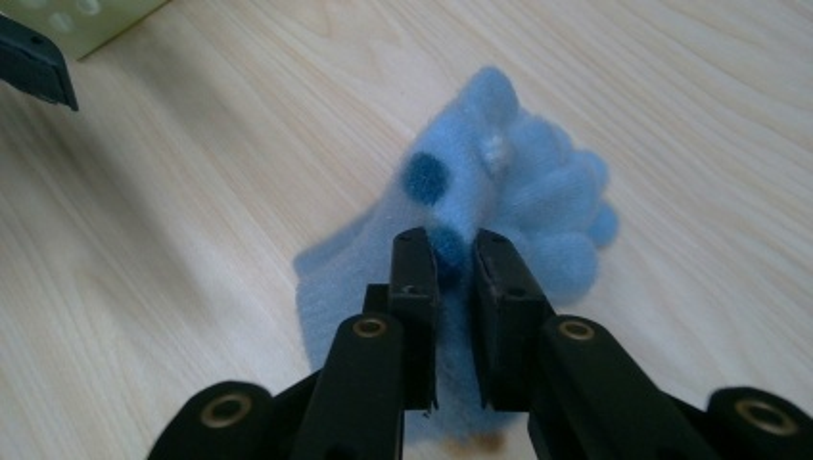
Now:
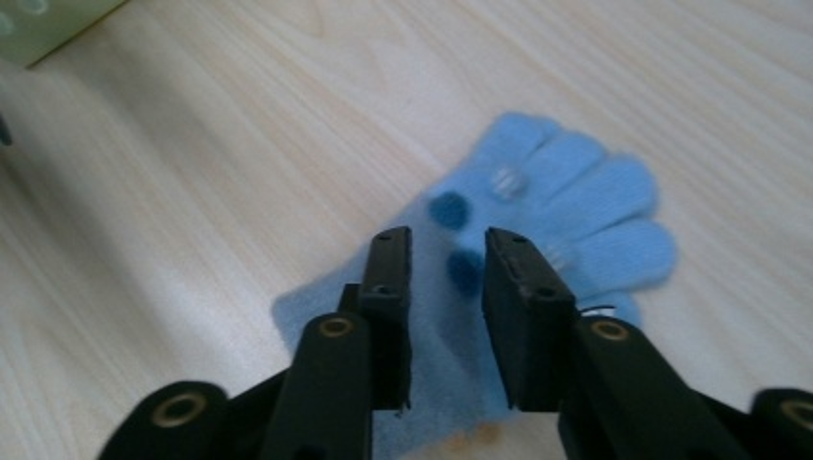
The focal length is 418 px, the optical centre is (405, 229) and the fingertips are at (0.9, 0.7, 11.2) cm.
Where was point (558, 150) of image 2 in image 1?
[526, 133]
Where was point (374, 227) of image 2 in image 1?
[371, 196]
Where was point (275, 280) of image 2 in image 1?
[286, 239]
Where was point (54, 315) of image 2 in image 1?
[101, 266]
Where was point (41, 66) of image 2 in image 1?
[90, 58]
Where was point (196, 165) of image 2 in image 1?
[221, 143]
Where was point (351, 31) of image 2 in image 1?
[355, 32]
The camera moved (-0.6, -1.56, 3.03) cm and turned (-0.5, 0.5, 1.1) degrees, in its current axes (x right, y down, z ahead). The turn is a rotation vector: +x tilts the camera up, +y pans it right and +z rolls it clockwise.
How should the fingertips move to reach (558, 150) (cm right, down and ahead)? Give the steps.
Match in image 1: (526, 133)
Lens distortion: small
With the camera's turn undone = (526, 133) rotated by (0.5, -0.5, -1.1) degrees = (520, 127)
Shift in x = 520 − 558 = -38 px
Pixels from centre = 520 − 405 = 115 px
Depth = (focal length × move right − pixels from centre × move ahead) ÷ shift = (418 × (-0.6) − 115 × 3.03) ÷ (-38) = (-250.8 − 348.45) ÷ (-38) = -599.25 ÷ (-38) = 15.8 cm
Right of the camera = (x − centre x) × depth ÷ focal length = (558 − 405) × 15.8 ÷ 418 = 5.8 cm
Down from the camera = (y − centre y) × depth ÷ focal length = (150 − 229) × 15.8 ÷ 418 = -3.0 cm
From the fingertips = (right, down, depth) − fingertips = (5.8, -3.0, 15.8) − (0.9, 0.7, 11.2) = (4.9, -3.7, 4.6) cm
Between the fingers? no
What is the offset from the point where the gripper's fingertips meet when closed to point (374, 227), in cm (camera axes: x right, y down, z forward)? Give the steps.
Match in image 1: (371, 196)
Lens distortion: small
With the camera's turn undone = (371, 196) rotated by (0.5, -0.5, -1.1) degrees = (367, 193)
Shift in y = 193 − 227 = -34 px
Pixels from centre = 193 − 229 = -36 px
Depth = (focal length × move down − pixels from centre × move ahead) ÷ shift = (418 × (-1.56) − (-36) × 3.03) ÷ (-34) = (-652.08 − (-109.08)) ÷ (-34) = -543 ÷ (-34) = 16.0 cm
Right of the camera = (x − centre x) × depth ÷ focal length = (374 − 405) × 16.0 ÷ 418 = -1.2 cm
Down from the camera = (y − centre y) × depth ÷ focal length = (227 − 229) × 16.0 ÷ 418 = -0.1 cm
From the fingertips = (right, down, depth) − fingertips = (-1.2, -0.1, 16.0) − (0.9, 0.7, 11.2) = (-2.1, -0.8, 4.8) cm
Between the fingers? no
